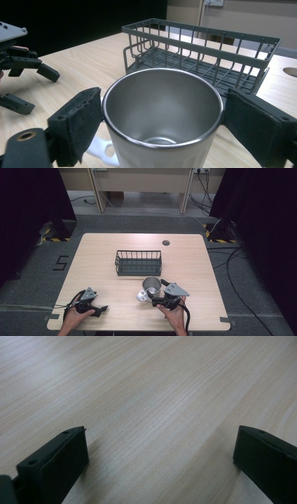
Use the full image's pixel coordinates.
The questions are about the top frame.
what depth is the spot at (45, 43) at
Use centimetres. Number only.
95.5
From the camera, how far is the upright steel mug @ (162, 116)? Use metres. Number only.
0.157
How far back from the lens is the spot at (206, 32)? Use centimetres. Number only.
26.5
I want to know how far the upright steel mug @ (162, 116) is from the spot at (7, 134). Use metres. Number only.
0.227
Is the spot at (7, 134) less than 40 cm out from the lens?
yes
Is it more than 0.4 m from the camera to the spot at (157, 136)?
no
